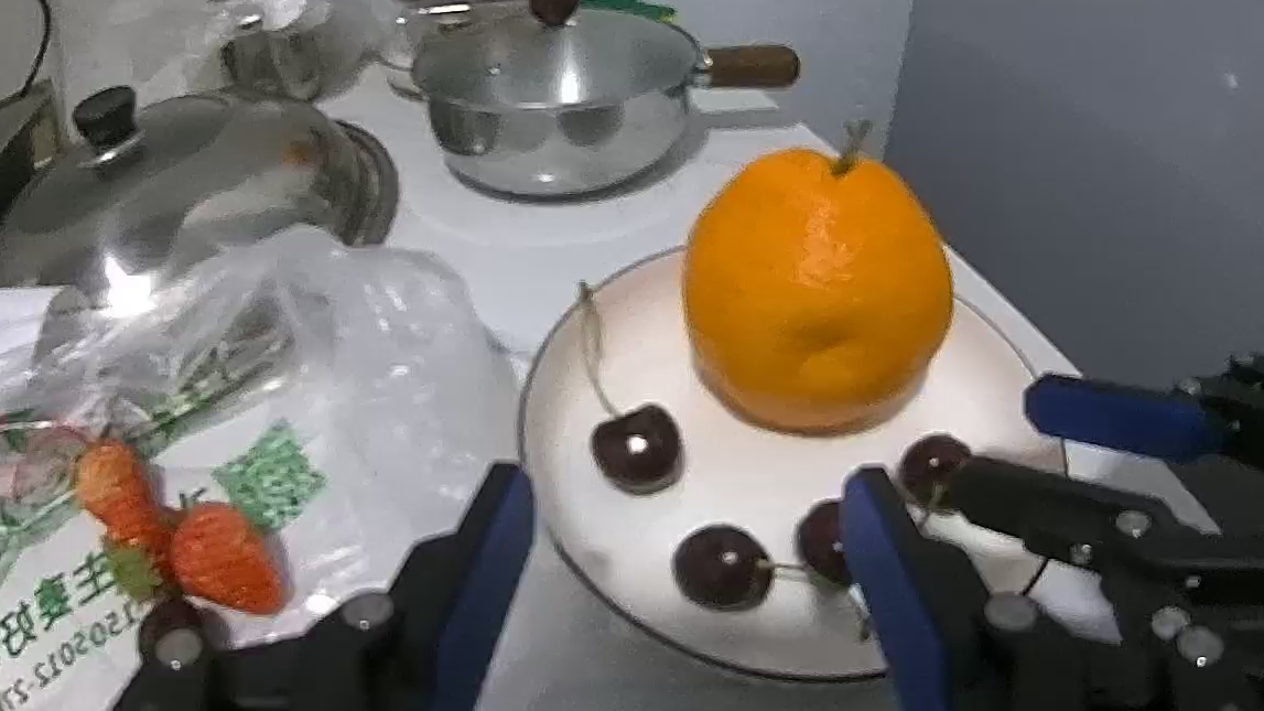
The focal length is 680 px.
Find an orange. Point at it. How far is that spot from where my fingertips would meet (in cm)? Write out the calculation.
Where the fingertips would meet: pixel (681, 488), depth ≈ 13.1 cm
Orange: pixel (818, 269), depth ≈ 19.1 cm
Ahead = object depth - fingertip depth = 19.1 - 13.1 = 6.0 cm
Right of the fingertips ≈ 3.9 cm
Down from the fingertips ≈ -4.7 cm
Straight-line distance = √(ahead² + right² + down²) = √(6.0² + 3.9² + (-4.7)²) = 8.6 cm
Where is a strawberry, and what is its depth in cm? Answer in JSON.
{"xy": [218, 547], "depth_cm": 16.3}
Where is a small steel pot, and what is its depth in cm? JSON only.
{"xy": [506, 125], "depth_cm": 31.7}
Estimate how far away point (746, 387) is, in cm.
21.3
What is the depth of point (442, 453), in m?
0.173
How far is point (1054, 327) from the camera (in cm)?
47.8
